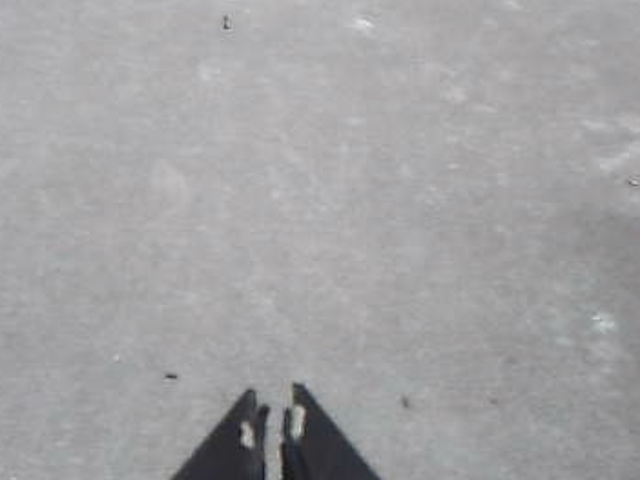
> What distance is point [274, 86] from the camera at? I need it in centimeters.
Roughly 40.1 cm.
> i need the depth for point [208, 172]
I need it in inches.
Close to 13.4 in.
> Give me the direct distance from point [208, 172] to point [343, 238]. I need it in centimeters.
Straight line: 6.6 cm.
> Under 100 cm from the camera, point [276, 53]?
Yes
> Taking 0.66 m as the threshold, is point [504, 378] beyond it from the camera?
No
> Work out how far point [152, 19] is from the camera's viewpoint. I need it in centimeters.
Approximately 44.3 cm.
